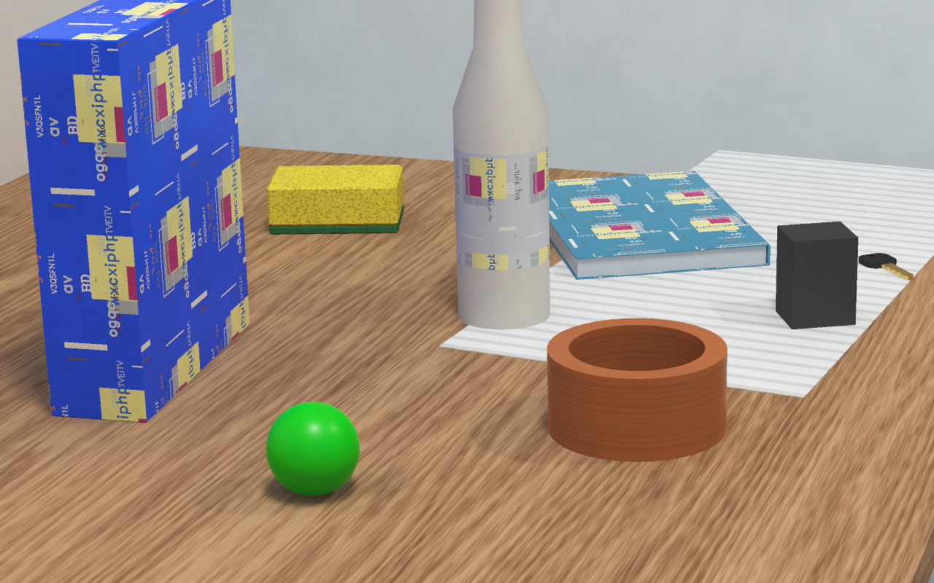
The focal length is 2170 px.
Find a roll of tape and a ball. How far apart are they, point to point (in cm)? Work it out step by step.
Roll of tape: pixel (637, 398), depth ≈ 116.4 cm
Ball: pixel (312, 448), depth ≈ 111.5 cm
Gap across the image ≈ 17.2 cm
Depth gap = 116.4 - 111.5 = 4.9 cm
Straight-line distance = sqrt(gap across the image^2 + depth gap^2) = sqrt(17.2^2 + 4.9^2) = 17.9 cm
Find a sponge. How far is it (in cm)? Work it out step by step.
Pixel: (336, 200)
Opposite edges: (267, 200), (403, 198)
Span in the image = sqrt((403 - 267)^2 + (200 - 198)^2) = 136 px
True span ≈ 10.0 cm
Distance from the camera = focal length * true span / span in the image = 2170 * 10.0 / 136 = 159.6 cm
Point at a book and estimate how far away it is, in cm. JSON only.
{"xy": [649, 227], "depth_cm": 154.0}
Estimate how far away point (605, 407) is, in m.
1.170
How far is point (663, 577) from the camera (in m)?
1.039
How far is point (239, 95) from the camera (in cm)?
212.0
